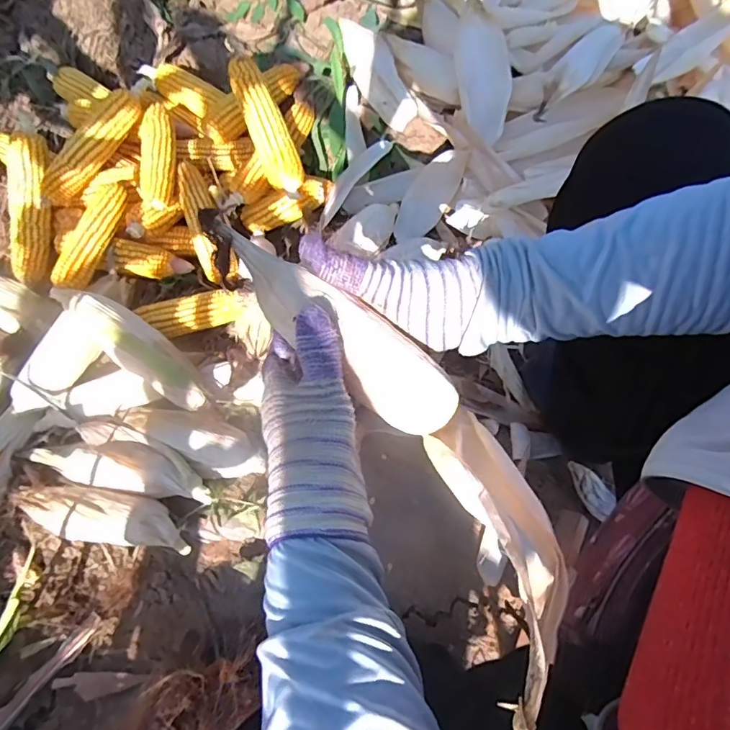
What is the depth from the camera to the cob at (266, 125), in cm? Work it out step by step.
Edge pixels: (239, 55), (295, 196)
Physical span across the view: about 21.4 cm
Span in pixels = sqrt((295 - 239)^2 + (196 - 55)^2) = 152 px
Focal length: about 500 px
Distance from the camera = focal length * physical span / span in pixels = 500 * 21.4 / 152 = 70.4 cm
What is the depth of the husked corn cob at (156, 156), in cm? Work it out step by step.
Edge pixels: (156, 102), (159, 210)
Physical span across the view: about 15.6 cm
Span in pixels = sqrt((159 - 156)^2 + (210 - 102)^2) = 108 px
Distance from the camera = focal length * physical span / span in pixels = 500 * 15.6 / 108 = 72.2 cm
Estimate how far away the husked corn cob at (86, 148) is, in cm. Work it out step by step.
Edge pixels: (135, 94), (47, 200)
Physical span across the view: about 20.2 cm
Span in pixels = sqrt((135 - 47)^2 + (200 - 94)^2) = 138 px
Distance from the camera = focal length * physical span / span in pixels = 500 * 20.2 / 138 = 73.2 cm
